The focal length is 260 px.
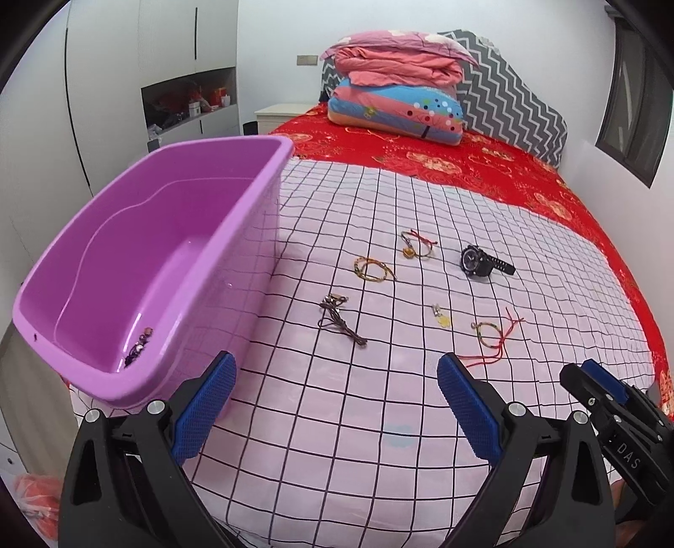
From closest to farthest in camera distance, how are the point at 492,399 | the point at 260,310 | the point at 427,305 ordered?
1. the point at 492,399
2. the point at 260,310
3. the point at 427,305

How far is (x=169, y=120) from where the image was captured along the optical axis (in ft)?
4.369

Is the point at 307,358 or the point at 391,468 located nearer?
the point at 391,468

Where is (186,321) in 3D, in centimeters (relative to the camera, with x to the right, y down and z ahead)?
(-8.1, 2.2, 12.1)

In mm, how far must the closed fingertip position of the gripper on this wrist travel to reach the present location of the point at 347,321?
214

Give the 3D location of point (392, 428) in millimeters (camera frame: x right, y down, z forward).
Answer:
(61, 164, 252)

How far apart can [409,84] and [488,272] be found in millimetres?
953

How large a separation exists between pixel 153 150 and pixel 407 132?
4.147ft

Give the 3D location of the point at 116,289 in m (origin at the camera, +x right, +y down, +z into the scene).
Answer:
(-0.315, 0.012, 0.268)

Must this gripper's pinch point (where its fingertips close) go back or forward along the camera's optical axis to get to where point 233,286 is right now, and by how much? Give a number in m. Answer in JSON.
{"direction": "forward", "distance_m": 0.087}

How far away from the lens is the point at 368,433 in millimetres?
247

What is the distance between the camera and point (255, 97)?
1.770 m

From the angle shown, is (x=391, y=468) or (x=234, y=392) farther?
(x=234, y=392)

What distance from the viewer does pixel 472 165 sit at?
90.8cm

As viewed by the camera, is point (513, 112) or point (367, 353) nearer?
point (367, 353)

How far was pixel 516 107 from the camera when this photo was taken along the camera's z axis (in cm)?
113.1

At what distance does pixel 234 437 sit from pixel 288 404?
2.92 inches

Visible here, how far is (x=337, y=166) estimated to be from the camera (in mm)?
698

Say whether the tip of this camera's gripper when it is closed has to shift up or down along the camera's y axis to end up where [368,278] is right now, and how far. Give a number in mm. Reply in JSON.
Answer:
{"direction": "up", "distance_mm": 40}

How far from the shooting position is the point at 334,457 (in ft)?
0.735

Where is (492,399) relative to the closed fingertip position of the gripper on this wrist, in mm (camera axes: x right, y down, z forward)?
(54, 6, -59)

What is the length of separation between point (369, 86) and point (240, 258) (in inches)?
42.37

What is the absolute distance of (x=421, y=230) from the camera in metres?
0.508

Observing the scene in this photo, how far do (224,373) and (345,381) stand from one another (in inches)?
8.41

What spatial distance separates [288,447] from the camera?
22.7cm

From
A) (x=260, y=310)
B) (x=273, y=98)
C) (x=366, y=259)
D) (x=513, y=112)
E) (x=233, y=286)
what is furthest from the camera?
(x=273, y=98)

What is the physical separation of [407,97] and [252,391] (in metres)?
1.171
